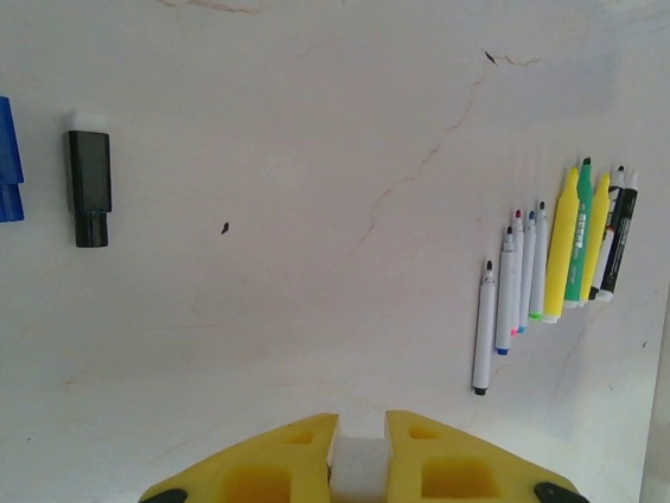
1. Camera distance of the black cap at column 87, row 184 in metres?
About 0.142 m
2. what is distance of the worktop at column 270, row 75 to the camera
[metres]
About 0.191 m
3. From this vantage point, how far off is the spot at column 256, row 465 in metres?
About 0.070 m
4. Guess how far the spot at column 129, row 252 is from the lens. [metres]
About 0.161 m
